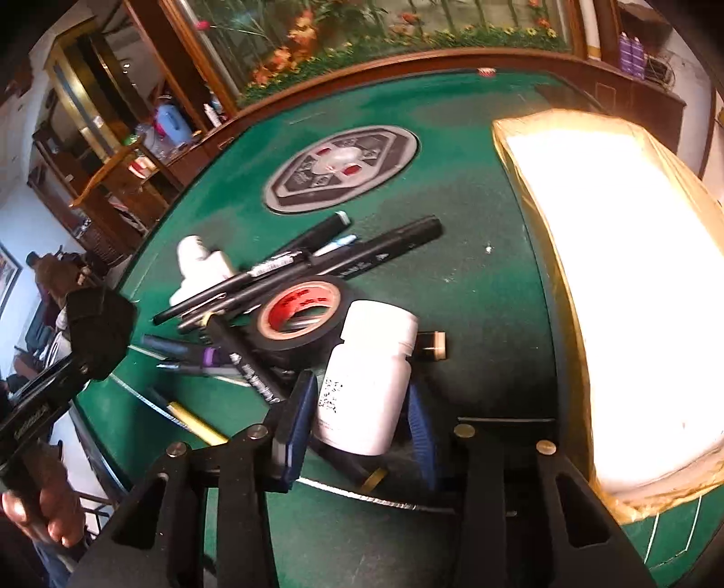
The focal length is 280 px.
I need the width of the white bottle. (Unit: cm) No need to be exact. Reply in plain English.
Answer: Probably around 3cm.
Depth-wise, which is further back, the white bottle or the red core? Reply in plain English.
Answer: The red core is farther.
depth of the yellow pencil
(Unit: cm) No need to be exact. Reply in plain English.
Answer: Roughly 15cm.
